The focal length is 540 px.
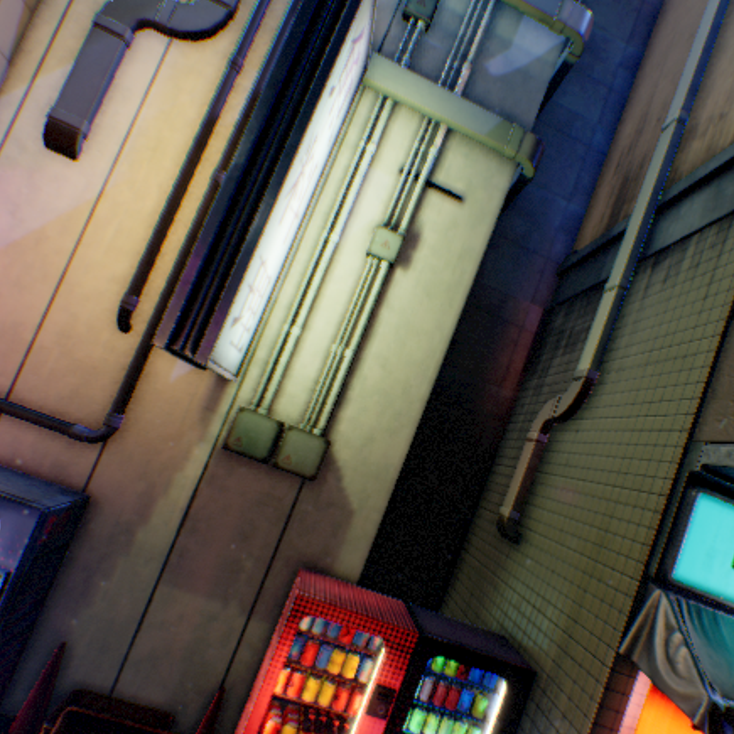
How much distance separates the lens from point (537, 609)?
5082 mm

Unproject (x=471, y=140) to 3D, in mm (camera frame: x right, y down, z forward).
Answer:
(1169, -2418, 6026)

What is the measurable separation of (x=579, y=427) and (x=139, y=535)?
15.4 feet

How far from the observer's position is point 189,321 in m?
3.94

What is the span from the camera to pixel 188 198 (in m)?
5.69

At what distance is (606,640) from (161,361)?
15.4ft

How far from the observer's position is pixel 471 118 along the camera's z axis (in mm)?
5819

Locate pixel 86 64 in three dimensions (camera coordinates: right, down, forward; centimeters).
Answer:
(-255, -276, 562)

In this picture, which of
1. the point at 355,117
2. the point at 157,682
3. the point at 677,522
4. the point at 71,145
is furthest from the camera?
the point at 355,117

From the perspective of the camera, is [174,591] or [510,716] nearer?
[510,716]

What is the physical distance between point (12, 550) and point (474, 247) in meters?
4.97

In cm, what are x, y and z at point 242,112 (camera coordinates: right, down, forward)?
(-116, -243, 565)

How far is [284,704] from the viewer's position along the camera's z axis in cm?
497

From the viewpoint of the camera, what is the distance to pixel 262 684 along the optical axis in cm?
429

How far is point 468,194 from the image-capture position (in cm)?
595

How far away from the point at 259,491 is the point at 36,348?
2424mm

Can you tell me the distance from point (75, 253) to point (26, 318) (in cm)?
74

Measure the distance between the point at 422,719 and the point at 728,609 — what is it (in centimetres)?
274

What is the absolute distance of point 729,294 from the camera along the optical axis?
4.23 metres

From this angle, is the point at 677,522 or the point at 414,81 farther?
the point at 414,81

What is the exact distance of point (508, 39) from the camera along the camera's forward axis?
6201mm

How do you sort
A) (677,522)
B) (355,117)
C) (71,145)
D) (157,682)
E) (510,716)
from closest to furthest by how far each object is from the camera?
(677,522) < (510,716) < (157,682) < (71,145) < (355,117)

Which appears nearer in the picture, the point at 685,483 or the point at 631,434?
the point at 685,483
